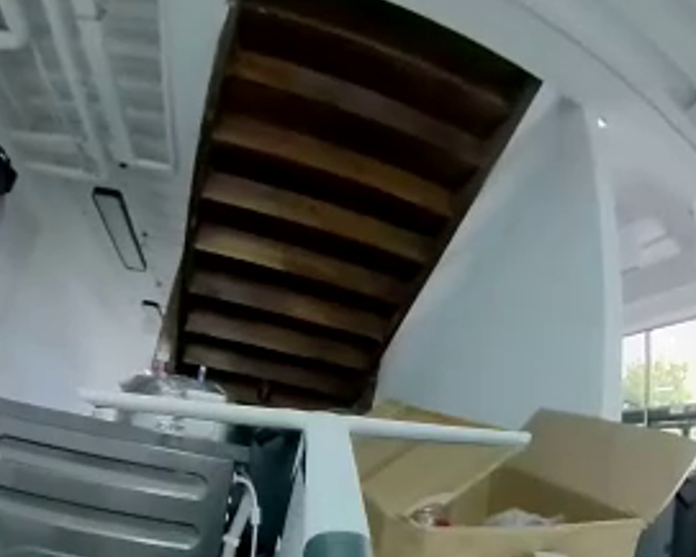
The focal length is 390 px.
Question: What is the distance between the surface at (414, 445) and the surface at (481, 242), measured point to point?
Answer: roughly 146.7 cm

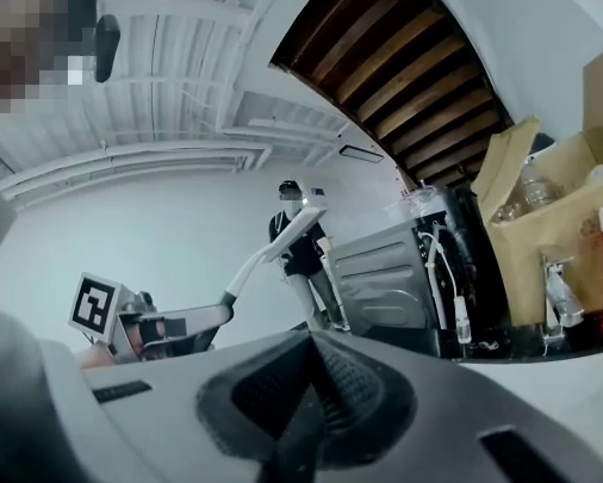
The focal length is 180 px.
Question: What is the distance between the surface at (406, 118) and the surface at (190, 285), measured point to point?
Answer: roughly 275.0 cm

